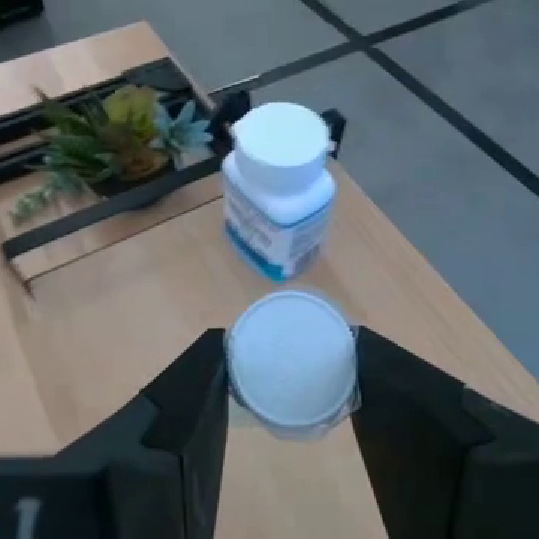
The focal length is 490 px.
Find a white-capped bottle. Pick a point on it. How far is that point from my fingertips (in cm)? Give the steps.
Where the fingertips would meet: at (292, 347), depth ≈ 10.9 cm
White-capped bottle: at (289, 360), depth ≈ 9.0 cm
Forward = object depth − fingertip depth = 9.0 − 10.9 = -1.9 cm
Right of the fingertips ≈ -0.2 cm
Down from the fingertips ≈ -0.1 cm
Straight-line distance = √(forward² + right² + down²) = √((-1.9)² + (-0.2)² + (-0.1)²) = 1.9 cm
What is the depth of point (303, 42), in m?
2.03
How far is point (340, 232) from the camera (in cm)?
27.5
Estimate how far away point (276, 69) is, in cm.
193.7
